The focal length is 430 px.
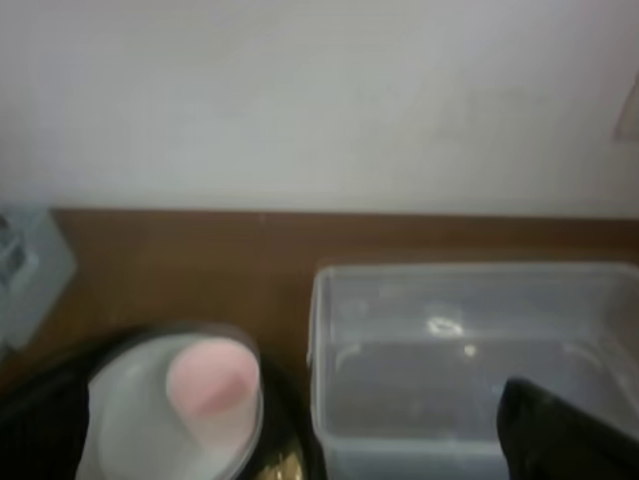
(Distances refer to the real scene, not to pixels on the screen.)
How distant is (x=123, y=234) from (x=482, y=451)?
58.8 cm

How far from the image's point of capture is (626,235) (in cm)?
65.2

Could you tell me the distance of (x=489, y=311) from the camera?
18.82 inches

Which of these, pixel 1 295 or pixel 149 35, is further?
pixel 149 35

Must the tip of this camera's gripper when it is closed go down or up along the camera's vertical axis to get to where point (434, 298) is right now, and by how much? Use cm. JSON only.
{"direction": "down", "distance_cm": 2.6}

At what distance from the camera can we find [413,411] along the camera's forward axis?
0.429m

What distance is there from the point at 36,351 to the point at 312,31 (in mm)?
518

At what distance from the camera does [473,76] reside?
56.9 cm

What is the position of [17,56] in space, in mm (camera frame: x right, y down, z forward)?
(-430, -262, 582)

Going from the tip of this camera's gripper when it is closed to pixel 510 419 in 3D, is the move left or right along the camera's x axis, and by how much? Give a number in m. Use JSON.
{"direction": "right", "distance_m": 0.046}

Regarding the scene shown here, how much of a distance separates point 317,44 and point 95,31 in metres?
0.300

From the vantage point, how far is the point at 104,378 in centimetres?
44.4

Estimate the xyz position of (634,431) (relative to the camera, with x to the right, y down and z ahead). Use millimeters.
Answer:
(288, 175, 414)

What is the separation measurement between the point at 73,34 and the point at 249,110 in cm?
25.6

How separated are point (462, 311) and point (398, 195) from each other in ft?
0.852

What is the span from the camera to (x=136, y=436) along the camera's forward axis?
1.332 feet

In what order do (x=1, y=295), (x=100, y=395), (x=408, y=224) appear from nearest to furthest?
(x=100, y=395)
(x=1, y=295)
(x=408, y=224)

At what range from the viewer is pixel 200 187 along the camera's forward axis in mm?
703

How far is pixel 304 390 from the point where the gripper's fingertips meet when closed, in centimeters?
37.6

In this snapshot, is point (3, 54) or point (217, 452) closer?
point (217, 452)

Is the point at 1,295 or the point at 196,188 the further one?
the point at 196,188

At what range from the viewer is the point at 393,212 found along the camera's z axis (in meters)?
0.703

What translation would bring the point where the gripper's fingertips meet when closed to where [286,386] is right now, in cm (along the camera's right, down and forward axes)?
(-2.7, 11.2, 34.0)

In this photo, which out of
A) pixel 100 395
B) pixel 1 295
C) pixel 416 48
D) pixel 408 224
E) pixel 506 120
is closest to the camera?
pixel 100 395

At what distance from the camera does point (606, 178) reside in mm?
649

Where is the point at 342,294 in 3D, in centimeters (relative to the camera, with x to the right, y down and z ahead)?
(2.3, 5.6, 45.0)

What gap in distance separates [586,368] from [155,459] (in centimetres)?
44.3
